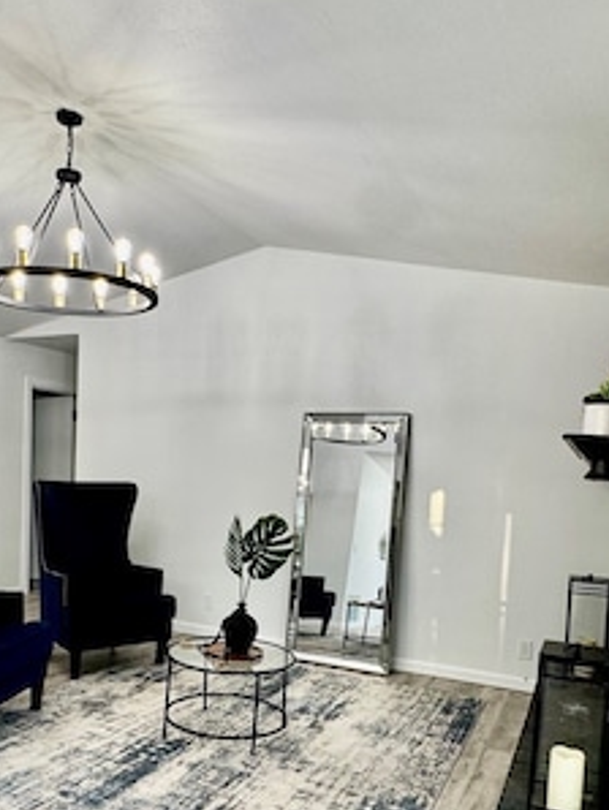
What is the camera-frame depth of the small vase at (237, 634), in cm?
364.1
